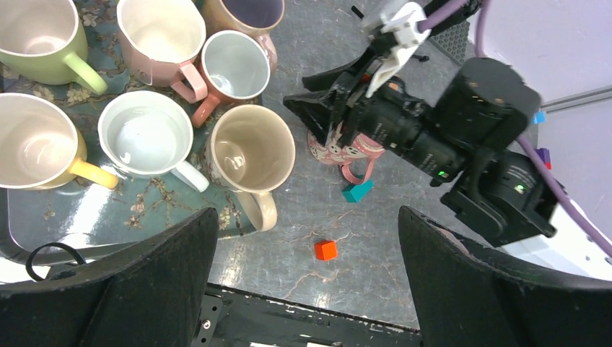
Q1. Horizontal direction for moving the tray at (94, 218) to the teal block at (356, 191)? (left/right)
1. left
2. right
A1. 2.

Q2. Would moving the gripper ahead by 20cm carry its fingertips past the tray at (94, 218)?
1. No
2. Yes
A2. 2.

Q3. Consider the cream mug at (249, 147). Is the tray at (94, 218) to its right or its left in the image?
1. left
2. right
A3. 1.

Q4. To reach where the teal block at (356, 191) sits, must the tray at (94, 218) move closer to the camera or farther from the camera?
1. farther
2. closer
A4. 1.

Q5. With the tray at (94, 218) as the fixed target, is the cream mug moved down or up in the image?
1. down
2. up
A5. 1.

